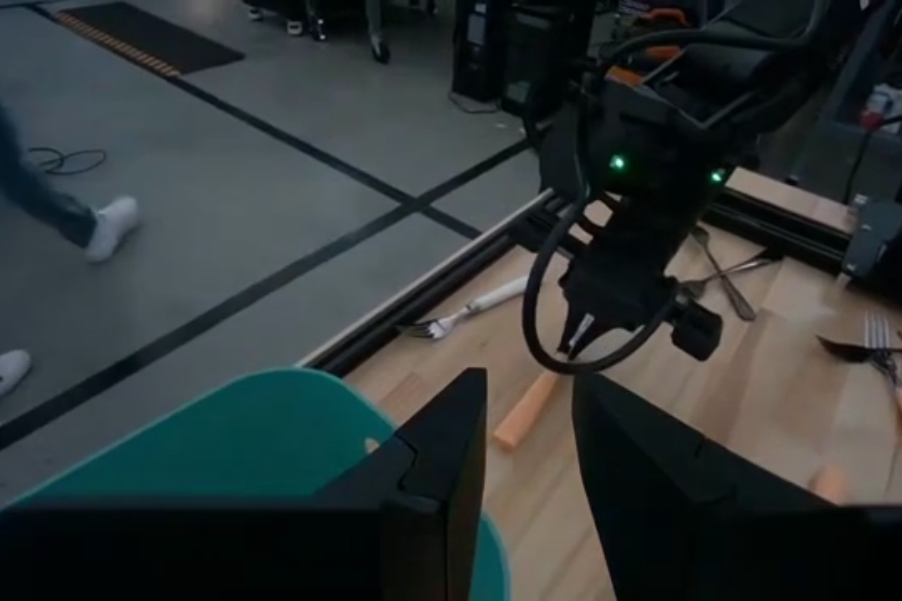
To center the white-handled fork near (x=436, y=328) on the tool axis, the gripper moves 6cm to the left and 13cm down.
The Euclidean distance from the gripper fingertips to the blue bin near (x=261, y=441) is 23cm.
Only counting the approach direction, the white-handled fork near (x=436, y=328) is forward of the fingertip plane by 36cm.
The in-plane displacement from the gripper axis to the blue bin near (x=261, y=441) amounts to 13cm to the left and 11cm down.
